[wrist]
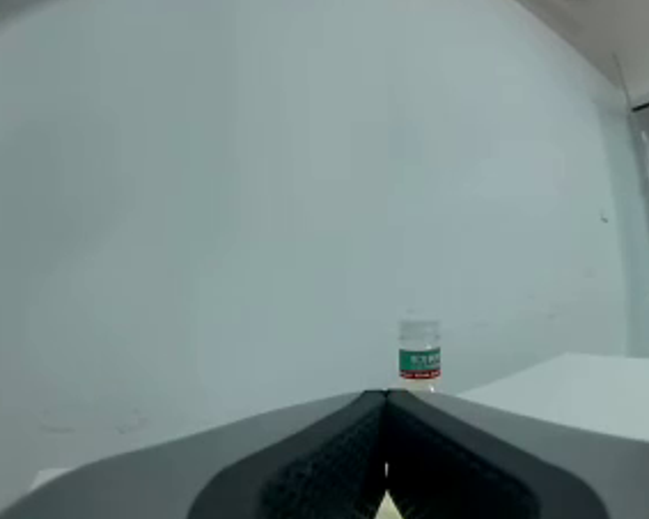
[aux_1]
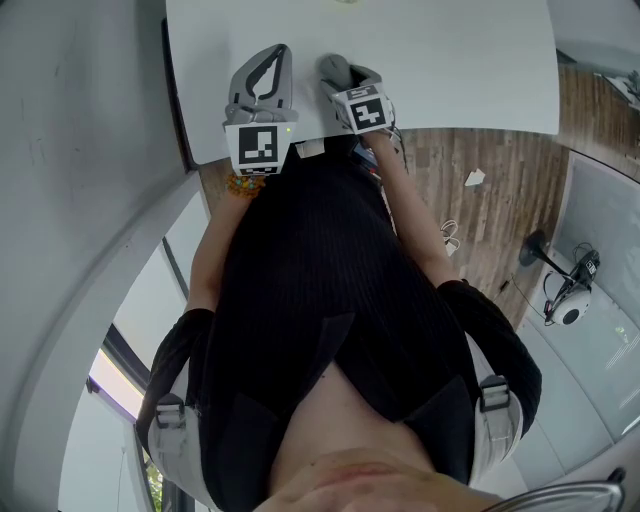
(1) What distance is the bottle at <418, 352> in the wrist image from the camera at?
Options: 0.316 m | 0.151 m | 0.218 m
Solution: 0.316 m
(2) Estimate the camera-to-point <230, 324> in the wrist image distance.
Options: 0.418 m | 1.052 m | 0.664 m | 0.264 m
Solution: 0.664 m
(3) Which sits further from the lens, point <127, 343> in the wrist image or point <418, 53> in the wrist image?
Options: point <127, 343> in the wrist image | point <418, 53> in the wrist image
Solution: point <418, 53> in the wrist image
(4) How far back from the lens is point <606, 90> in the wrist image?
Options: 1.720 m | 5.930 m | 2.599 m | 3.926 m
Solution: 1.720 m
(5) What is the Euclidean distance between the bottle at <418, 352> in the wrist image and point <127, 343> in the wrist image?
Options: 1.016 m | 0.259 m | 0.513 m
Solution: 0.513 m
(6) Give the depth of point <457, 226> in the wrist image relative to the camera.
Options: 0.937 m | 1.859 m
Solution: 0.937 m
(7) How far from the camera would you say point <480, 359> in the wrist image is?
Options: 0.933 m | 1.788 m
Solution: 0.933 m
